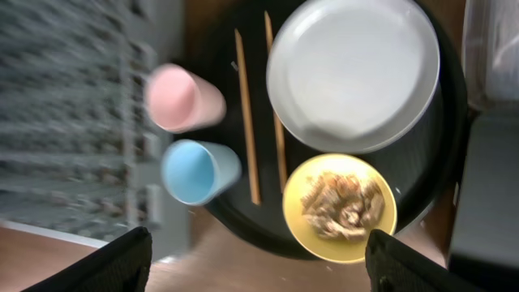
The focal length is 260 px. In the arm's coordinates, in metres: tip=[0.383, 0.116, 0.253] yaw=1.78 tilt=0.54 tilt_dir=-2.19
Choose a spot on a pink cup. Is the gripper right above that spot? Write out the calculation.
Pink cup: pixel (184, 100)
Going straight down, the gripper lands at: (332, 168)
Gap right in the picture ≈ -0.182 m
Gap up in the picture ≈ 0.084 m
Picture right, in the arm's axes = (cos(yaw), sin(yaw)) = (cos(1.78), sin(1.78)) = (-0.208, 0.978)
Picture up, in the arm's axes = (-sin(yaw), cos(yaw)) = (-0.978, -0.208)
Move = gap right · picture right + gap up · picture up = -0.182 · (-0.208, 0.978) + 0.084 · (-0.978, -0.208) = (-0.044, -0.195) m
New position = tip + move = (0.383, 0.116) + (-0.044, -0.195) = (0.339, -0.079) m
Length of the move = √((-0.044)² + (-0.195)²) = 0.200 m
Lined up (within 0.02 m)? 0.200 ≥ 0.02, so no
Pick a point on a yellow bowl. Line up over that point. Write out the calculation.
Yellow bowl: pixel (341, 251)
Going straight down, the gripper lands at: (332, 168)
Gap right in the picture ≈ 0.013 m
Gap up in the picture ≈ -0.092 m
Picture right, in the arm's axes = (cos(yaw), sin(yaw)) = (cos(1.78), sin(1.78)) = (-0.208, 0.978)
Picture up, in the arm's axes = (-sin(yaw), cos(yaw)) = (-0.978, -0.208)
Move = gap right · picture right + gap up · picture up = 0.013 · (-0.208, 0.978) + (-0.092) · (-0.978, -0.208) = (0.087, 0.032) m
New position = tip + move = (0.383, 0.116) + (0.087, 0.032) = (0.470, 0.148) m
Length of the move = √(0.087² + 0.032²) = 0.093 m
Lined up before moving (within 0.02 m)? 0.093 ≥ 0.02, so no
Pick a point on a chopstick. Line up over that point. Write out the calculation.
Chopstick: pixel (242, 71)
Going straight down, the gripper lands at: (332, 168)
Gap right in the picture ≈ -0.125 m
Gap up in the picture ≈ 0.128 m
Picture right, in the arm's axes = (cos(yaw), sin(yaw)) = (cos(1.78), sin(1.78)) = (-0.208, 0.978)
Picture up, in the arm's axes = (-sin(yaw), cos(yaw)) = (-0.978, -0.208)
Move = gap right · picture right + gap up · picture up = -0.125 · (-0.208, 0.978) + 0.128 · (-0.978, -0.208) = (-0.099, -0.149) m
New position = tip + move = (0.383, 0.116) + (-0.099, -0.149) = (0.284, -0.033) m
Length of the move = √((-0.099)² + (-0.149)²) = 0.179 m
Lined up before moving (within 0.02 m)? 0.179 ≥ 0.02, so no
